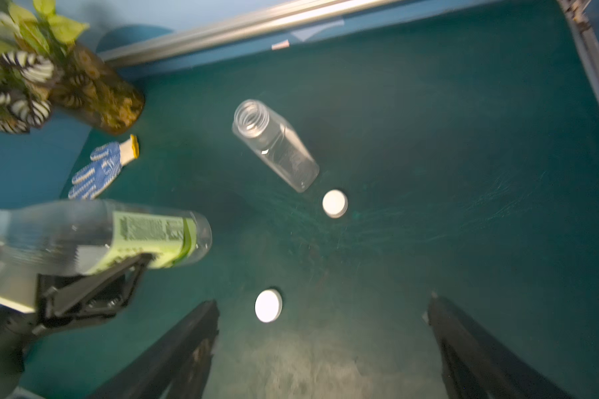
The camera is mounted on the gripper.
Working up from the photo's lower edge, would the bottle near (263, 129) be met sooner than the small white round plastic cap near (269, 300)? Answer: No
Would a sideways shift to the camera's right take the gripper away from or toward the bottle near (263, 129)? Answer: Away from
